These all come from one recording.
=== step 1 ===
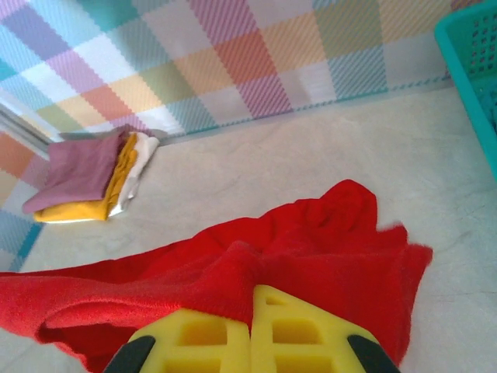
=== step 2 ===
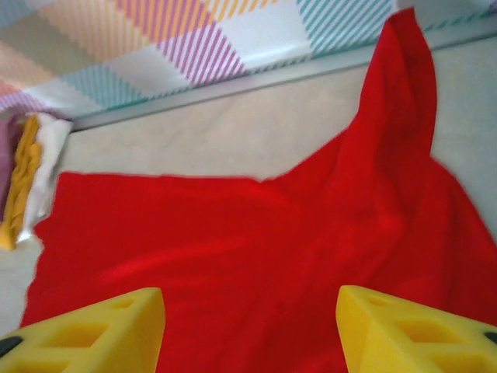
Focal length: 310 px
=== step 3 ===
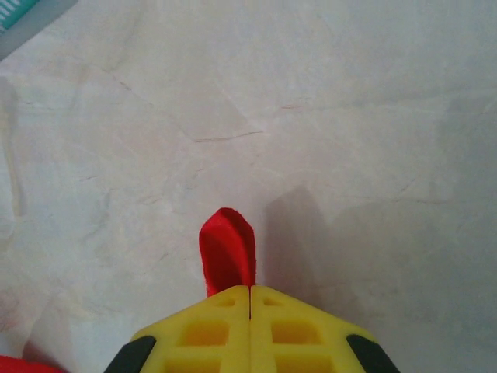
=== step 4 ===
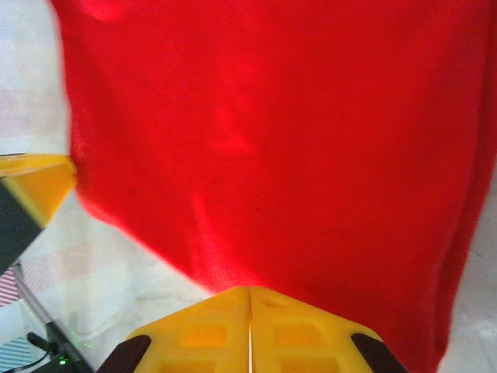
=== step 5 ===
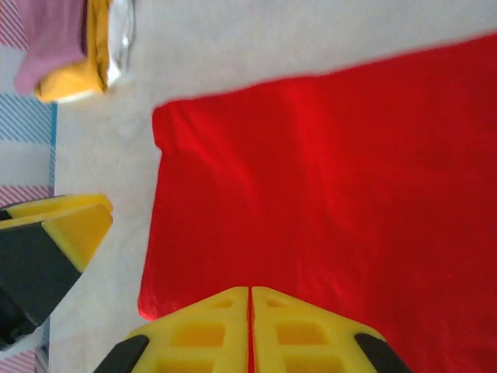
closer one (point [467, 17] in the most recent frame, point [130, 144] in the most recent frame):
point [467, 17] in the most recent frame
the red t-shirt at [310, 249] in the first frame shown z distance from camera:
377 mm
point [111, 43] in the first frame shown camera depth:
548 mm
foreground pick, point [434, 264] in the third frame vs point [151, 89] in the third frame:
point [434, 264] in the third frame
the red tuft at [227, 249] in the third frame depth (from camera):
105 mm
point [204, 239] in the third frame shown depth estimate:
112 mm
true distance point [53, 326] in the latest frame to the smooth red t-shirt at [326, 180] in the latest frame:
629 mm
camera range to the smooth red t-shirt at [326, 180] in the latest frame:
181 mm
